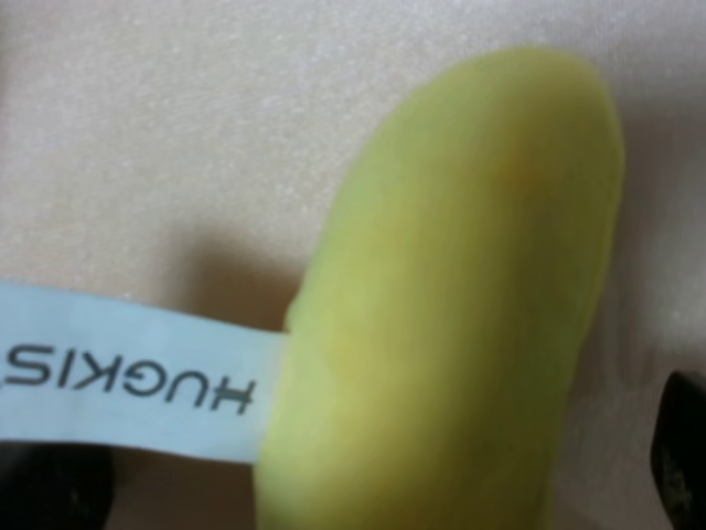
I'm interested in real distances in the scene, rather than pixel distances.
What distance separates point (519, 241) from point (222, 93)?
57 millimetres

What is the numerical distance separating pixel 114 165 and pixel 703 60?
104 millimetres

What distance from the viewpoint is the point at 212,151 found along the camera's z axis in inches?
4.50

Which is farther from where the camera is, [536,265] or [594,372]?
[594,372]

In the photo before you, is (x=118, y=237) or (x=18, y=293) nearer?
(x=18, y=293)

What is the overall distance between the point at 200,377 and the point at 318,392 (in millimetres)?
16

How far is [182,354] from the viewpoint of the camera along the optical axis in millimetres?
88

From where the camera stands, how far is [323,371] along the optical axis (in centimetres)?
8.6

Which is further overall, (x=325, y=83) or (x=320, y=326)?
(x=325, y=83)

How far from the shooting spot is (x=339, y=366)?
0.08m

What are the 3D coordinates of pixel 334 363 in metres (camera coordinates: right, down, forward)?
(-0.002, 0.013, 0.085)

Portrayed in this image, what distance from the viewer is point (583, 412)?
0.442ft

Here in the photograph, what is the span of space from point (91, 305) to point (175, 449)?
0.02 metres

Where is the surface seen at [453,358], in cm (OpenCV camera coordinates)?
(1.2, 1.2, 8.2)

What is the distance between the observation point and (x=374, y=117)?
0.382 ft

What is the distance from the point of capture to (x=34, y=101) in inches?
4.31

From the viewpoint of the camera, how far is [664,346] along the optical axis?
134mm

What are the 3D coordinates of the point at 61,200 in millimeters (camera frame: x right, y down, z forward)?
(-49, -10, 114)

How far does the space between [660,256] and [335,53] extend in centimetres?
7.2

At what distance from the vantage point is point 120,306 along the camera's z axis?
8.2 centimetres

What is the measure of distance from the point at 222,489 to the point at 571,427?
0.229 ft
